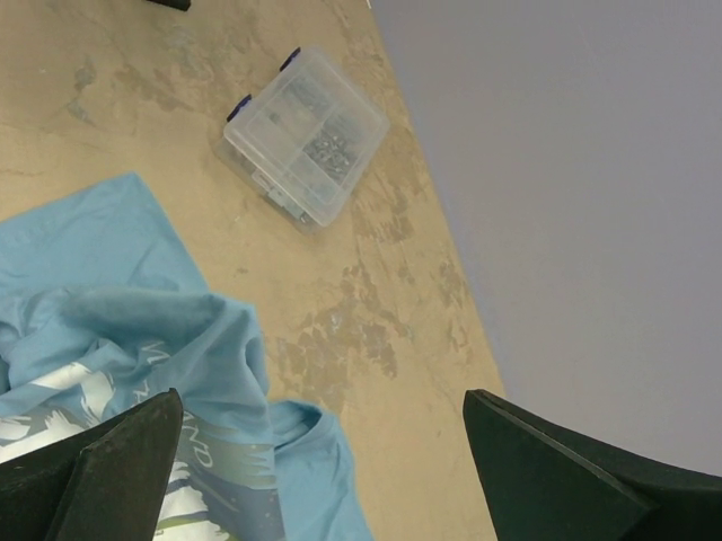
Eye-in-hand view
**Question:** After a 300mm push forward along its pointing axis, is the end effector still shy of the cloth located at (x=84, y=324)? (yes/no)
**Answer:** no

